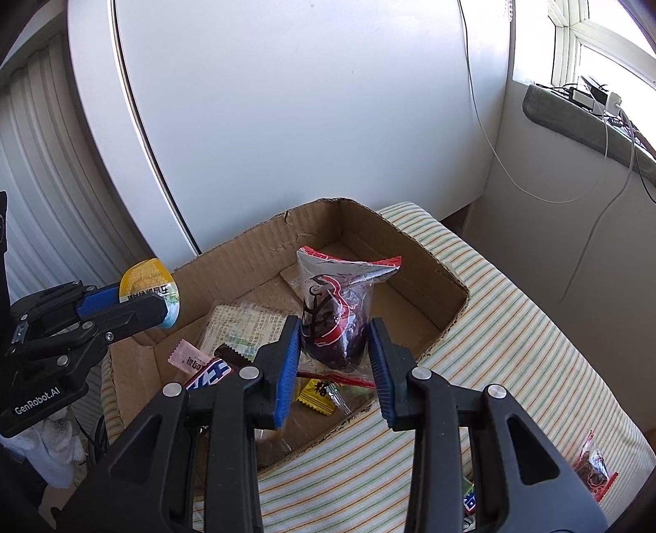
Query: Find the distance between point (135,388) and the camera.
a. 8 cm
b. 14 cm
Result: b
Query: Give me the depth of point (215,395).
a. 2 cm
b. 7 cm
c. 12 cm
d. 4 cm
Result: b
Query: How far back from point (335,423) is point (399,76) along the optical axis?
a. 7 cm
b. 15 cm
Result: a
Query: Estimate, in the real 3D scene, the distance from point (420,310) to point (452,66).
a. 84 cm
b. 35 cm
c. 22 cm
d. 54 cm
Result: b
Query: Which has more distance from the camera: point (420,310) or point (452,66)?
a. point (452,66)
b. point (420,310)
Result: a
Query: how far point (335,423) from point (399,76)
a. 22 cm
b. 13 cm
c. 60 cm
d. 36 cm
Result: d
